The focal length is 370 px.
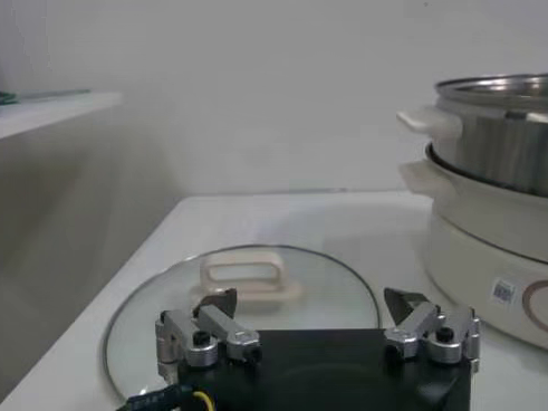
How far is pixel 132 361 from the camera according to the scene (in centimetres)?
32.7

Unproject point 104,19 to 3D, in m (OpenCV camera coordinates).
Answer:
(-0.292, -0.320, 0.649)

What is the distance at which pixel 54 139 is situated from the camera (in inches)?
28.72

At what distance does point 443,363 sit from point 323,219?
1.519 feet

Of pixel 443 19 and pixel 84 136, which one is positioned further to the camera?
pixel 84 136

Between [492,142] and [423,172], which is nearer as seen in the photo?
[492,142]

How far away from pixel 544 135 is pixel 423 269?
0.231m

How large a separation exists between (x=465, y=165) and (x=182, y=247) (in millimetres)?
391

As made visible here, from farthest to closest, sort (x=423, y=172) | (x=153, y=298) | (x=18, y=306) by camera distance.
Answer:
(x=18, y=306), (x=153, y=298), (x=423, y=172)

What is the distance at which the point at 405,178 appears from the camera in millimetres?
389

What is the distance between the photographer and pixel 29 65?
686 millimetres

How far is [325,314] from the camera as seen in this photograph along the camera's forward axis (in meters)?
0.378

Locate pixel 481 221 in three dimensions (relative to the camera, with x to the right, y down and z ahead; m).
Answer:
(0.185, 0.014, 0.319)

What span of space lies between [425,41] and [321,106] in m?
0.204

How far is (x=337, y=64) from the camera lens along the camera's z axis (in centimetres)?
64.4

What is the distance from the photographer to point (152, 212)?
0.772 metres

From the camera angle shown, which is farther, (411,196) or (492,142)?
(411,196)

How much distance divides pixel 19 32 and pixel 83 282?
507mm

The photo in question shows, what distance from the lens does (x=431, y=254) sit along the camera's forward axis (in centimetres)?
40.8

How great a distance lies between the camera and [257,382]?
0.140 m

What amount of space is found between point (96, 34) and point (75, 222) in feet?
1.237

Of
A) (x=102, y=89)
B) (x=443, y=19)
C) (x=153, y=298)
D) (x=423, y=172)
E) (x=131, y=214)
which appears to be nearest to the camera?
(x=423, y=172)

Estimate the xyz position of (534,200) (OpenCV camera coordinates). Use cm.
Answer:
(19.8, -0.4, 27.0)
